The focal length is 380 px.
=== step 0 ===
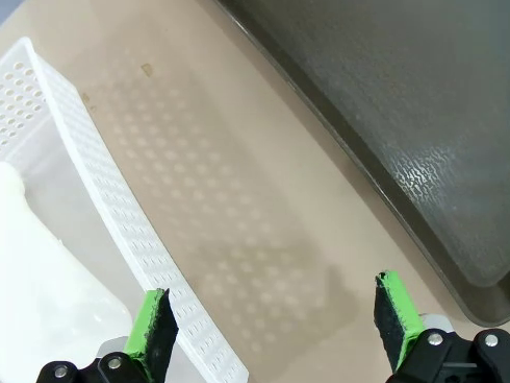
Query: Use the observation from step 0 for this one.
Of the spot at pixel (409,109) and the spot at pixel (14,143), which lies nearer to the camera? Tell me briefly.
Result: The spot at pixel (409,109) is in front.
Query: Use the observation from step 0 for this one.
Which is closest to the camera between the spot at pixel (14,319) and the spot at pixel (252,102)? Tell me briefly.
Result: The spot at pixel (14,319), I think.
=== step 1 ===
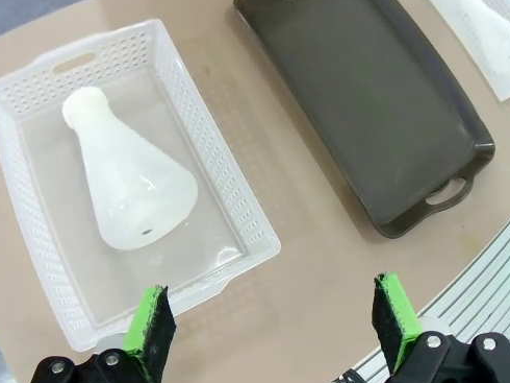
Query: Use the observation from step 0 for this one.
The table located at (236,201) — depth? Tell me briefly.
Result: Depth: 0.257m.
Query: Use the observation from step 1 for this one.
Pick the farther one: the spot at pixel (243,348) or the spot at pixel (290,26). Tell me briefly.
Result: Probably the spot at pixel (290,26).
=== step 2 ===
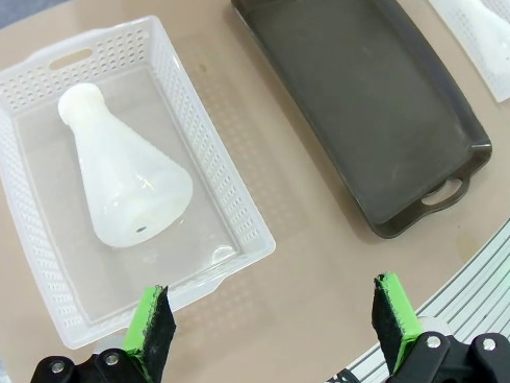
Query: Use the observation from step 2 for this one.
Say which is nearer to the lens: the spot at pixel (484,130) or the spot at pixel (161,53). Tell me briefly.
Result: The spot at pixel (161,53) is in front.
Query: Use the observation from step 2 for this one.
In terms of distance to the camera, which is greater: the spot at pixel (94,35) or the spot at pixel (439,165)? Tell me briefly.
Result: The spot at pixel (439,165) is deeper.
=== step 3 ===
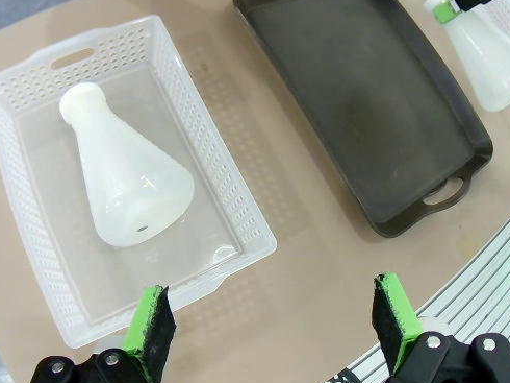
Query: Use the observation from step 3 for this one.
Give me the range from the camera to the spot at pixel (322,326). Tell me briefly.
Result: Roughly 0.411m from the viewpoint.
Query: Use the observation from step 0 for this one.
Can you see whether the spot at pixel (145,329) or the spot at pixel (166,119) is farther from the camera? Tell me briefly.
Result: The farther one is the spot at pixel (166,119).
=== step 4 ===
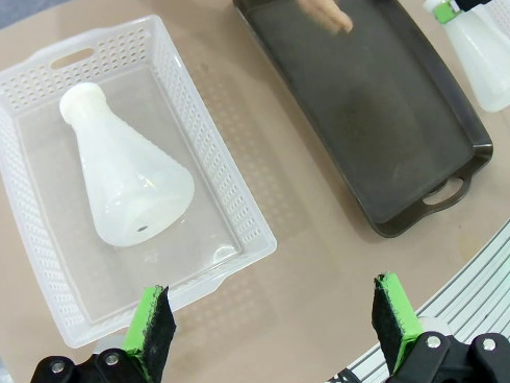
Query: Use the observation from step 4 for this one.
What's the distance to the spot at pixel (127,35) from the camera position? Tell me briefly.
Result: 0.379m, roughly.
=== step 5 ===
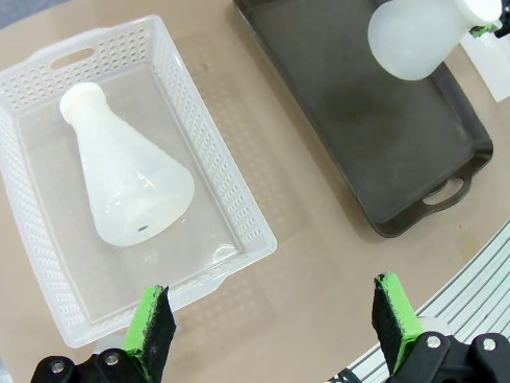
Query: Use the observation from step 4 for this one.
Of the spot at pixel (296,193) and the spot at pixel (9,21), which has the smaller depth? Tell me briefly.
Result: Pretty sure it's the spot at pixel (296,193).
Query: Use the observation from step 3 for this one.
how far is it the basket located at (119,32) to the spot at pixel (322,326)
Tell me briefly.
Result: Roughly 0.398m.
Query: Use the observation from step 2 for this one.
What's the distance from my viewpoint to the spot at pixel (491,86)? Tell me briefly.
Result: Roughly 0.583m from the viewpoint.
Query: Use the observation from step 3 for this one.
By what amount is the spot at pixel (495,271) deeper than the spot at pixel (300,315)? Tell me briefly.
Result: It's 0.249m deeper.
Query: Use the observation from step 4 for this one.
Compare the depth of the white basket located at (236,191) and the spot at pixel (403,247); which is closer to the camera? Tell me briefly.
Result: Going with the white basket located at (236,191).
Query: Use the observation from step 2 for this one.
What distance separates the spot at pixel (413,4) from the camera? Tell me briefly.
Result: Roughly 0.601m.
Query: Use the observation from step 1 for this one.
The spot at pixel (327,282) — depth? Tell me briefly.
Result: I'd estimate 0.426m.
